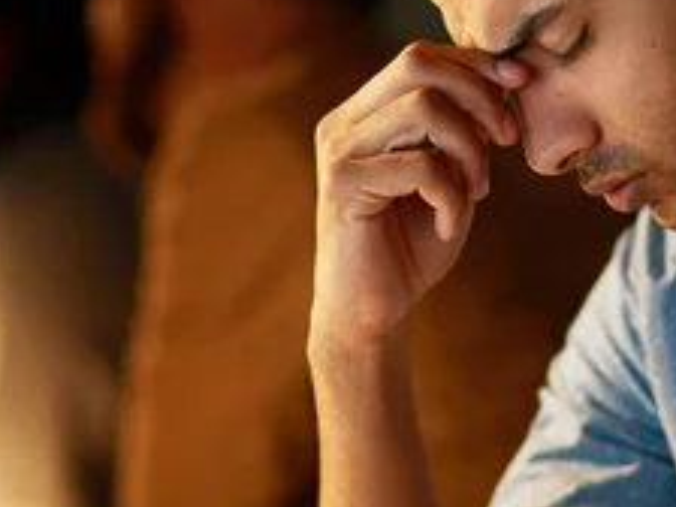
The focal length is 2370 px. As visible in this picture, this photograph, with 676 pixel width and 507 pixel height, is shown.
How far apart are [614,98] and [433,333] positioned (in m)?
0.70

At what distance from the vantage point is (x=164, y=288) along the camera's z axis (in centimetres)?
238

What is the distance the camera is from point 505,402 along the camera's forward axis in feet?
6.23

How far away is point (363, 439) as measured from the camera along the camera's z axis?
4.48 feet

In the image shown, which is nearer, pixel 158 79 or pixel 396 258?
pixel 396 258

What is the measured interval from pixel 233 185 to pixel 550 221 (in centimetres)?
46

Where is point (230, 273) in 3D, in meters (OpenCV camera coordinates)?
(-0.11, 0.02, 2.33)

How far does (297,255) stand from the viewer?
2.30 m

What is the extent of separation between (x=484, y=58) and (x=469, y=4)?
32mm

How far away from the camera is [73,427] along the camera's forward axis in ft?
9.87

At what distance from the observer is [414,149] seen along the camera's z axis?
134 centimetres

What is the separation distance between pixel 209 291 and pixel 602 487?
93 cm

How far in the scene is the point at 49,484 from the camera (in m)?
3.02

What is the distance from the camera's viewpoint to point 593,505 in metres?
1.46

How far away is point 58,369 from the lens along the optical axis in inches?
119

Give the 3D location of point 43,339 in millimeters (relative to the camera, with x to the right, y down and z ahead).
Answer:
(-376, 110, 3031)

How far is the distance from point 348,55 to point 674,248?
87 cm

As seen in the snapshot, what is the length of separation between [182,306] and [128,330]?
69 centimetres

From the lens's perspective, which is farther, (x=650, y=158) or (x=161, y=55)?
(x=161, y=55)

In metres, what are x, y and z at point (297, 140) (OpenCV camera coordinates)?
(-0.04, -0.11, 2.26)
